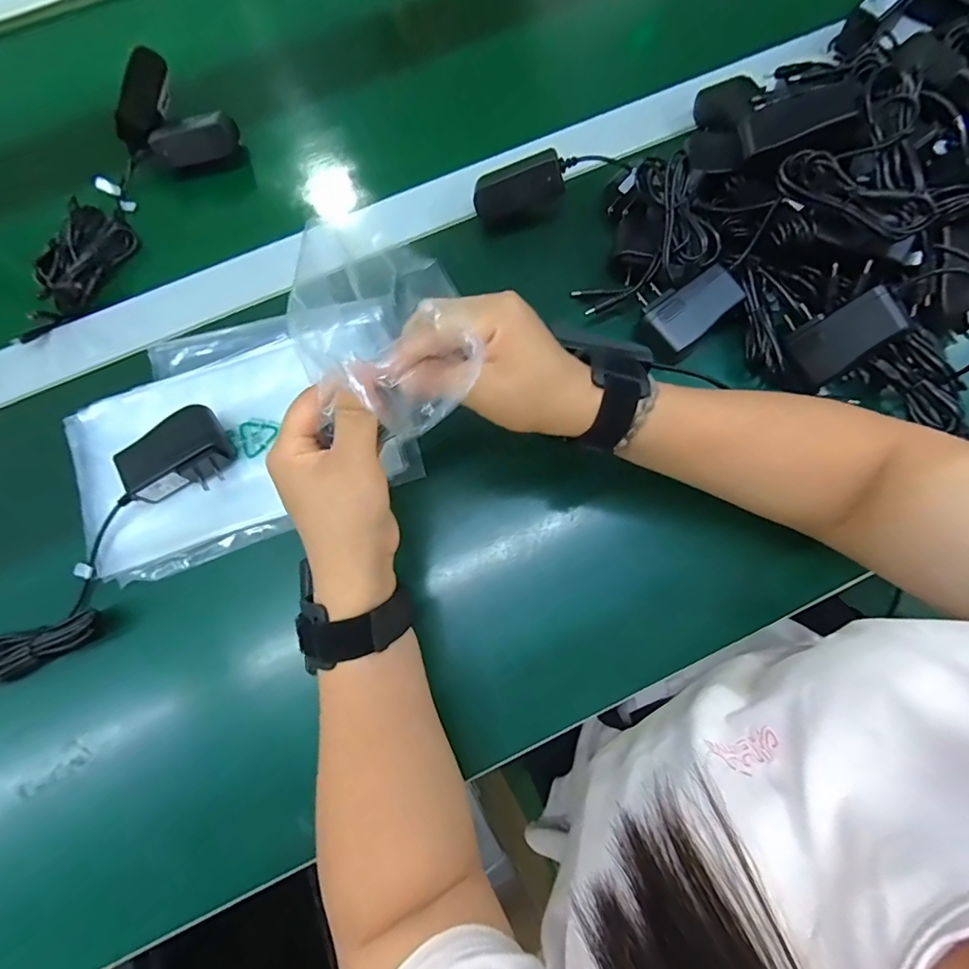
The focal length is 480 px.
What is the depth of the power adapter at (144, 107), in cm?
44.1
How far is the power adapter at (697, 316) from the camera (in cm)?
36.4
